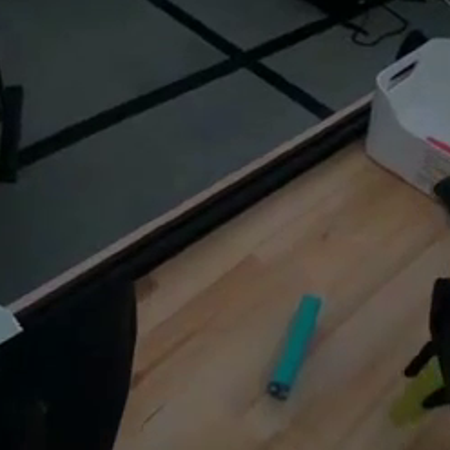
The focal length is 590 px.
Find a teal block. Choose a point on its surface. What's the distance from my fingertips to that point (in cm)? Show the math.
Where the fingertips would meet: at (289, 311), depth ~ 11.0 cm
Teal block: at (294, 347), depth ~ 40.8 cm
Ahead = object depth - fingertip depth = 40.8 - 11.0 = 29.8 cm
Right of the fingertips ~ 3.2 cm
Down from the fingertips ~ 7.7 cm
Total distance = sqrt(ahead**2 + right**2 + down**2) = sqrt(29.8**2 + 3.2**2 + 7.7**2) = 30.9 cm
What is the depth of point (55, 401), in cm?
6.9
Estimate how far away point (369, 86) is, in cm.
219.0
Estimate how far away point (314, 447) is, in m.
0.386
